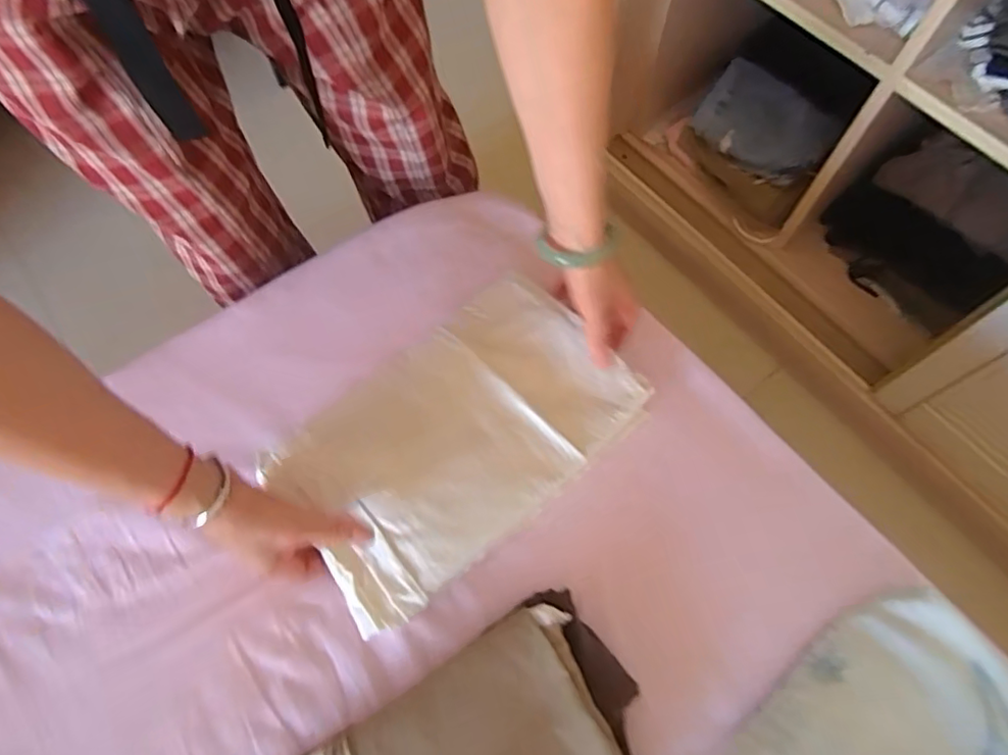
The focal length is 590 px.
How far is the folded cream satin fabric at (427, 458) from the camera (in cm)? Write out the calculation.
Opposite edges: (349, 612), (637, 373)
Actual span: about 32.8 cm
Apparent span = sqrt((637 - 349)^2 + (612 - 373)^2) = 374 px
Depth = focal length * actual span / apparent span = 590 * 32.8 / 374 = 51.7 cm
